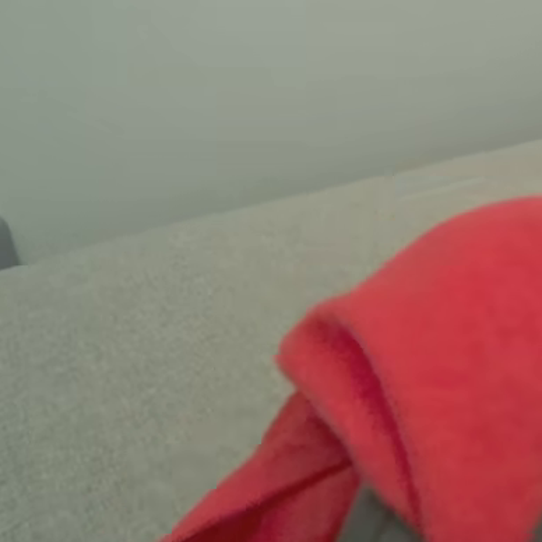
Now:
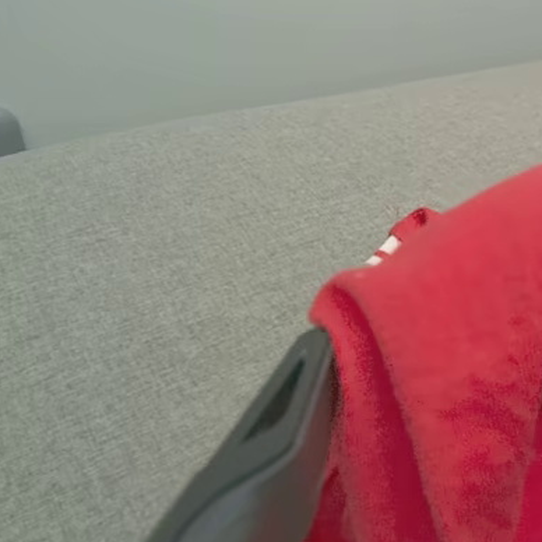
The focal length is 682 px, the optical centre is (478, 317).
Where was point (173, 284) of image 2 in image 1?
[145, 415]
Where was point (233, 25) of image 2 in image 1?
[219, 122]
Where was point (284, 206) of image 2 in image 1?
[260, 321]
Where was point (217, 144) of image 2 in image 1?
[195, 257]
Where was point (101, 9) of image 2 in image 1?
[87, 115]
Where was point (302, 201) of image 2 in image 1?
[278, 315]
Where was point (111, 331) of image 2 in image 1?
[80, 472]
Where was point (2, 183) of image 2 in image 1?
out of view
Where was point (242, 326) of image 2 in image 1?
[213, 459]
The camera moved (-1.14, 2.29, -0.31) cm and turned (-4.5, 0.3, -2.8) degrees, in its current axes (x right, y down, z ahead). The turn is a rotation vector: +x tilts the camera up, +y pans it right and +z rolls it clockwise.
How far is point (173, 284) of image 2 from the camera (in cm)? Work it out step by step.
In image 1: (145, 415)
Lens distortion: small
Corrected for the turn = (145, 415) rotated by (4.5, -0.3, 2.8) degrees = (140, 345)
Shift in y = 345 - 284 = 61 px
Pixels from centre = 345 - 317 = 28 px
Depth = (focal length × move down - pixels from centre × move ahead) / shift = (682 × 2.29 - 28 × (-0.31)) / 61 = (1561.78 - (-8.68)) / 61 = 1570.46 / 61 = 25.7 cm
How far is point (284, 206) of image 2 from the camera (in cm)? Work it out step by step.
In image 1: (260, 321)
Lens distortion: small
Corrected for the turn = (260, 321) rotated by (4.5, -0.3, 2.8) degrees = (257, 257)
Shift in y = 257 - 206 = 51 px
Pixels from centre = 257 - 317 = -60 px
Depth = (focal length × move down - pixels from centre × move ahead) / shift = (682 × 2.29 - (-60) × (-0.31)) / 51 = (1561.78 - 18.6) / 51 = 1543.18 / 51 = 30.3 cm
